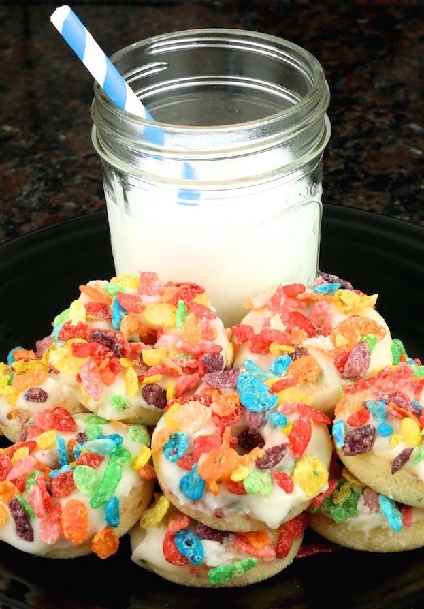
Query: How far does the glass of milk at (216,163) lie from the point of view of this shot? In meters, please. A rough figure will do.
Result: 0.39 meters
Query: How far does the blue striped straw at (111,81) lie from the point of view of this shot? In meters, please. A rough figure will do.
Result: 0.40 meters
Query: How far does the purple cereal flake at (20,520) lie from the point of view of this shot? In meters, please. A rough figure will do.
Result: 0.36 meters
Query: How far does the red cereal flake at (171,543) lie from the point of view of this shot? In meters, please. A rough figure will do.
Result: 0.36 meters
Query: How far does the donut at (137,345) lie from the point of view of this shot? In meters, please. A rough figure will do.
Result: 0.38 meters
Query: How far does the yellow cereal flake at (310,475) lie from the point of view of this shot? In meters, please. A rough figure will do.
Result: 0.35 meters
